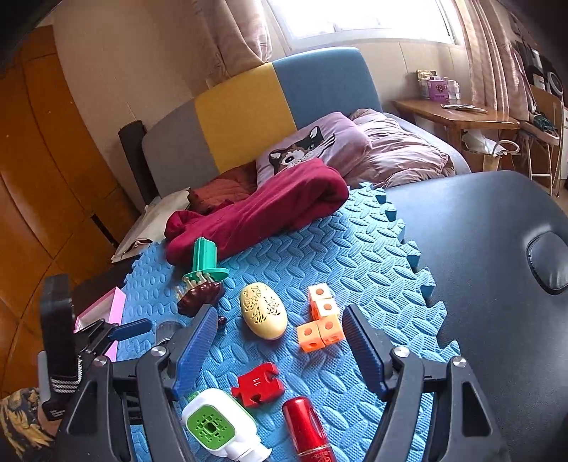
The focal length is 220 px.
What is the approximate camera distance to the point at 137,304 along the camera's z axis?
1.097 ft

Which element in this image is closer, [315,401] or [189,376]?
[189,376]

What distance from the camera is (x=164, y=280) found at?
0.357m

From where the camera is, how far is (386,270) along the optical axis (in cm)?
22.3

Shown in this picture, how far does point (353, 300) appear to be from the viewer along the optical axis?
21.3 centimetres

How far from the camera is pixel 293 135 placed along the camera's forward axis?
28.56 inches

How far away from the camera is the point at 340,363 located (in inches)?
6.73

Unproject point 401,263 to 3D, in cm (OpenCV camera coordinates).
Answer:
(14.0, 1.8, 22.3)

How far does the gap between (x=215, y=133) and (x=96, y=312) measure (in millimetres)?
792

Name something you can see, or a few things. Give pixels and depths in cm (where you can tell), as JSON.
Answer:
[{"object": "cream oval case", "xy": [263, 311], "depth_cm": 20.6}, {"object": "black padded table", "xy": [479, 249]}, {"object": "green grille", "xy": [213, 423], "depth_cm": 12.0}, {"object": "red metal tube", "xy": [309, 426], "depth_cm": 11.9}, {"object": "brown brush", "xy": [202, 291], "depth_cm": 22.3}]

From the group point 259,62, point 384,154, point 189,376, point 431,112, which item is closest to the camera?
point 189,376

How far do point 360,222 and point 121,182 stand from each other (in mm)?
1604

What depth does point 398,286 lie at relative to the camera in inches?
8.04

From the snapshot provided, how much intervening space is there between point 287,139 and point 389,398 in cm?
81.0

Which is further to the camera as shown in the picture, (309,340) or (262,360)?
(262,360)

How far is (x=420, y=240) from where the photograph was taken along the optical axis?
23.8 cm

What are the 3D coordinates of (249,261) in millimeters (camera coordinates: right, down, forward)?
(-43, 20, 313)

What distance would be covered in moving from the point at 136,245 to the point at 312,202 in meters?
0.582
